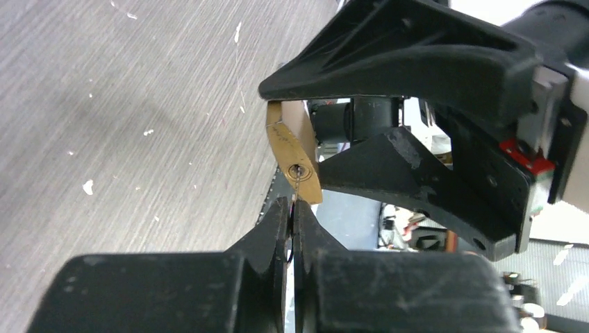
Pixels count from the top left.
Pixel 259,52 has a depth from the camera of 38.5 cm.
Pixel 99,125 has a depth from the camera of 22.6 cm.
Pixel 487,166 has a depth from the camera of 13.1 cm.
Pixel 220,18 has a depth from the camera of 32.8 cm.
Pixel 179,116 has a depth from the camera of 28.6 cm.
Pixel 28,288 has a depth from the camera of 19.1 cm.
